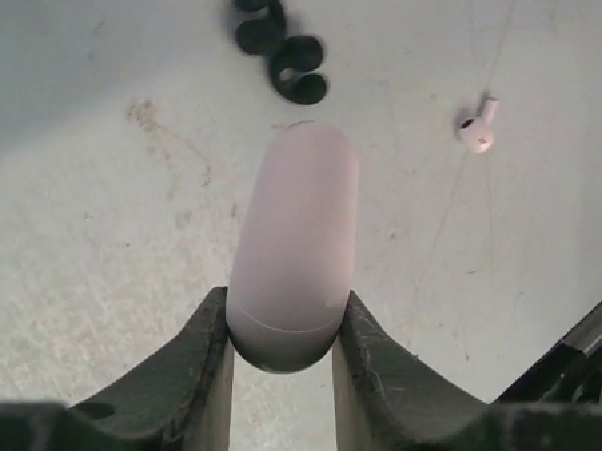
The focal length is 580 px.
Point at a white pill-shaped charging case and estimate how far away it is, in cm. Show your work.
Location: (294, 234)
Opposite edges: (239, 234), (353, 261)
Size in the image = sqrt((353 - 239)^2 + (261 - 234)^2) = 117 px
Real size ≈ 2.5 cm
Distance from the camera = focal length * real size / size in the image = 580 * 2.5 / 117 = 12.4 cm
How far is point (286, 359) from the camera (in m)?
0.112
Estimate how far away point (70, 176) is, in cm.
18.4
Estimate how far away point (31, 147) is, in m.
0.174
